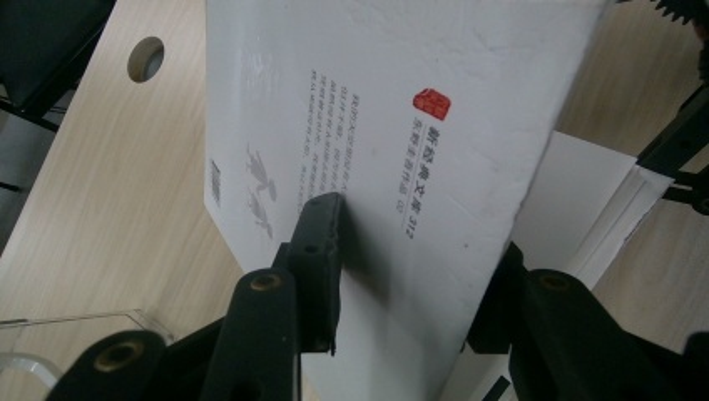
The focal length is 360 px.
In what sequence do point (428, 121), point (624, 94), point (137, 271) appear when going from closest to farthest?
1. point (428, 121)
2. point (624, 94)
3. point (137, 271)

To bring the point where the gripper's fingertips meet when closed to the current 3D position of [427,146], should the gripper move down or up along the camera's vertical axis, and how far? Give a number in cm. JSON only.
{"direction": "up", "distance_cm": 2.0}

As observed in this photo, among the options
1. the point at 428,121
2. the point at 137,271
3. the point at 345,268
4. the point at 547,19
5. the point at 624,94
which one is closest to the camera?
the point at 547,19

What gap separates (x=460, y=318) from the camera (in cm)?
7.9

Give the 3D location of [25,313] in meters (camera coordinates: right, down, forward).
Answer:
(-0.328, 0.112, 0.360)

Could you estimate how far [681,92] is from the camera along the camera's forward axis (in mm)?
198

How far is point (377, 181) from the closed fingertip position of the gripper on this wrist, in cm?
2.4

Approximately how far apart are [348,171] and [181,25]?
337 mm

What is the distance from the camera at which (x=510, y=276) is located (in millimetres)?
78

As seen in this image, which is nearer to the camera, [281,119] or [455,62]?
[455,62]

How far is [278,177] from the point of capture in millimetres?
163

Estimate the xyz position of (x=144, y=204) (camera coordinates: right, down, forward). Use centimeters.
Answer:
(-19.0, 0.4, 32.6)

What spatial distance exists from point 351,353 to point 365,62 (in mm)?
89

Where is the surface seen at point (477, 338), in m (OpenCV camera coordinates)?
(0.028, 0.031, 0.082)

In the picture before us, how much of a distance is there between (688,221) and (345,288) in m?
0.191

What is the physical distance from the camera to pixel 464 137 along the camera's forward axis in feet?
0.239

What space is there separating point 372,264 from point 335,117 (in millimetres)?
44

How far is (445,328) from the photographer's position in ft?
0.271

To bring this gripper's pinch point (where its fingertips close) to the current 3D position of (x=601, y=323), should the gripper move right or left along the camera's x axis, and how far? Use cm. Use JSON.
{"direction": "right", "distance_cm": 3.1}

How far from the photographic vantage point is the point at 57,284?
0.350 meters

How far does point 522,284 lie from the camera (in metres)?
0.073

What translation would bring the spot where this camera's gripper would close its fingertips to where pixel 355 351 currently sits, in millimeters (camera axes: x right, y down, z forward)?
(-9, 41, 2)

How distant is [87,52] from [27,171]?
1009mm

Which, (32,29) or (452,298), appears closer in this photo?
(452,298)

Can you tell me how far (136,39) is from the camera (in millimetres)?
370

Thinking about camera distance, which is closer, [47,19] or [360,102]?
[360,102]
